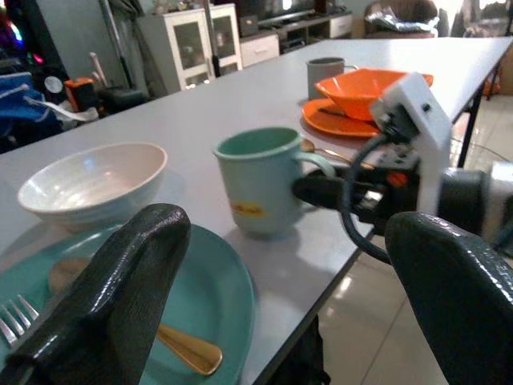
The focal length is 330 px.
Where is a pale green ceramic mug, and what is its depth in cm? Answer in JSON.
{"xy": [260, 160], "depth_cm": 26.0}
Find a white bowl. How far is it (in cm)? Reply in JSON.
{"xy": [98, 186], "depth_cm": 38.3}
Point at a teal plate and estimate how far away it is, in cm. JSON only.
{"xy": [211, 300], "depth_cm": 24.3}
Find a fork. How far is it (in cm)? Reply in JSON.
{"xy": [11, 334], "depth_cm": 22.9}
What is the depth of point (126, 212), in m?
0.316
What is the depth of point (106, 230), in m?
0.307
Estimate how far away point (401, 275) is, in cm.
9.5
